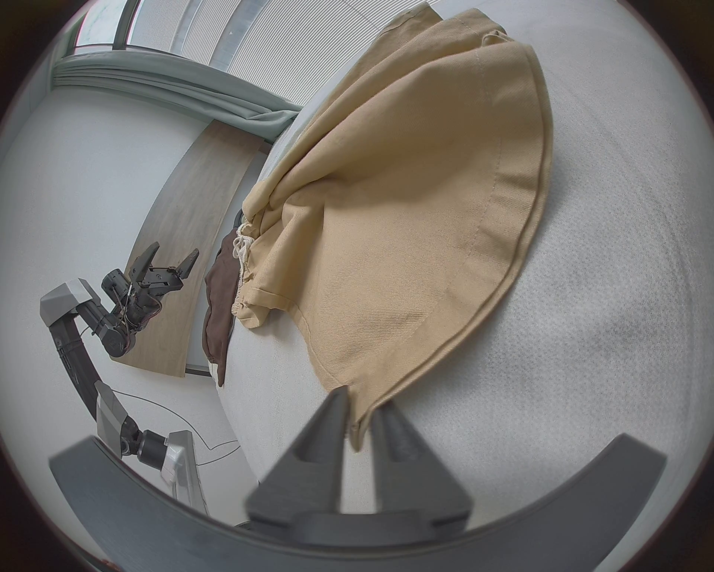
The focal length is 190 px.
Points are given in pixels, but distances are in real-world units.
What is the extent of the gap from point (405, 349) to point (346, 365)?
0.035 m

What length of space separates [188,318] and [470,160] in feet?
3.442

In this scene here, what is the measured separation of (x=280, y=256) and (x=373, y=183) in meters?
0.099

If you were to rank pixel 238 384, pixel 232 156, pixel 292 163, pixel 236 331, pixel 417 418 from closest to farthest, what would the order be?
pixel 417 418, pixel 292 163, pixel 238 384, pixel 236 331, pixel 232 156

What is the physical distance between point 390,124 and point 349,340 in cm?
11.7

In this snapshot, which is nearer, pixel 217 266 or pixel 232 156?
pixel 217 266

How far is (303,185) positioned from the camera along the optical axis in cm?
16.8

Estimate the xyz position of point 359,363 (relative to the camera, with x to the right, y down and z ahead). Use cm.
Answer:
(0.1, 3.9, 9.3)

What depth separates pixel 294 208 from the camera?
17.2 cm

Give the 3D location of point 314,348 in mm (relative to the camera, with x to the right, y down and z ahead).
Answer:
(-27, 39, 115)

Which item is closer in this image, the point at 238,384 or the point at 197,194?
the point at 238,384

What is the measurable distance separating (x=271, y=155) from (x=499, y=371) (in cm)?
121.6

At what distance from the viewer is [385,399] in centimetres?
7.3

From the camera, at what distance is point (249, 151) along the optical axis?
3.224 ft

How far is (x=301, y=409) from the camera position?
0.132 m

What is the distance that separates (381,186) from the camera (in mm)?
118

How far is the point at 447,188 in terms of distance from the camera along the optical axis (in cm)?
8.4

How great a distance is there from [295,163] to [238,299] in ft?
0.911

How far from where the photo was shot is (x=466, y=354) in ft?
0.210

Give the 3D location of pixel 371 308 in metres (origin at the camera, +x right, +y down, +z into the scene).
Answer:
(0.007, 0.012, 0.096)

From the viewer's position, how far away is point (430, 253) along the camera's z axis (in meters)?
0.086

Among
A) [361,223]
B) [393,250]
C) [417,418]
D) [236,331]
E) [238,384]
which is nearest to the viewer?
[417,418]

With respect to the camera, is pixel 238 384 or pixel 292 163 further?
pixel 238 384
